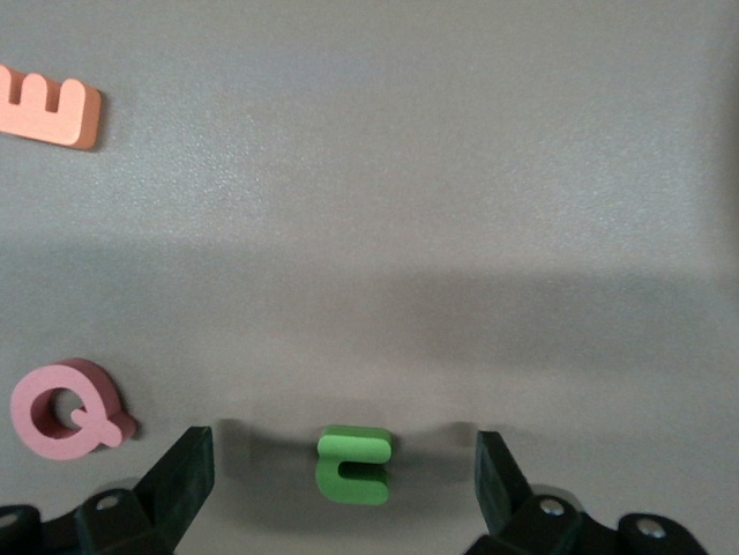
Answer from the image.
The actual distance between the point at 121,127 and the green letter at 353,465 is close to 135 millimetres.
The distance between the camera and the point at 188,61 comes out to 142 millimetres.
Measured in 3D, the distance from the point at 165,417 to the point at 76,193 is 81 millimetres.
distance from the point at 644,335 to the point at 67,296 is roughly 193 millimetres
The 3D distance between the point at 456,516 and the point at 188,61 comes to 175 millimetres.
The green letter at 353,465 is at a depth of 151 millimetres.
